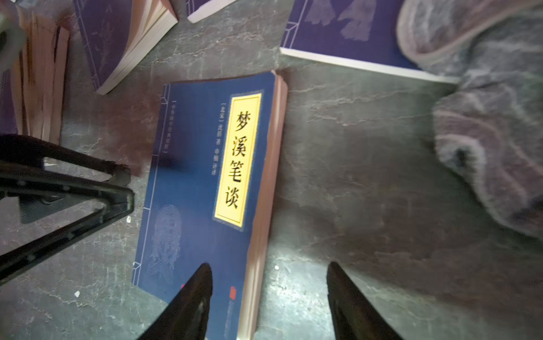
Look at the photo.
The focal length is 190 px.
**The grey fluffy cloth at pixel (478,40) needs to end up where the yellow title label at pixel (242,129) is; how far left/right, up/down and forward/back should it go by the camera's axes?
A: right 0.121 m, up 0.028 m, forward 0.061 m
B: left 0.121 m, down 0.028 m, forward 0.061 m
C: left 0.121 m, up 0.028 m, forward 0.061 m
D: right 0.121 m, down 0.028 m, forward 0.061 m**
B: left 0.121 m, down 0.028 m, forward 0.061 m

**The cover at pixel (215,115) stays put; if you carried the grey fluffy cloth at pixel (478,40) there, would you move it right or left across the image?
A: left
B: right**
A: left

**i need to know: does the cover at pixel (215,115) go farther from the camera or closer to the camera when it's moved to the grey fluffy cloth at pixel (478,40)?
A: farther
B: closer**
B: closer

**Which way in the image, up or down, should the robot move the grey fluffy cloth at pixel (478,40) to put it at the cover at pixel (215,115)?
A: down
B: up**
A: down

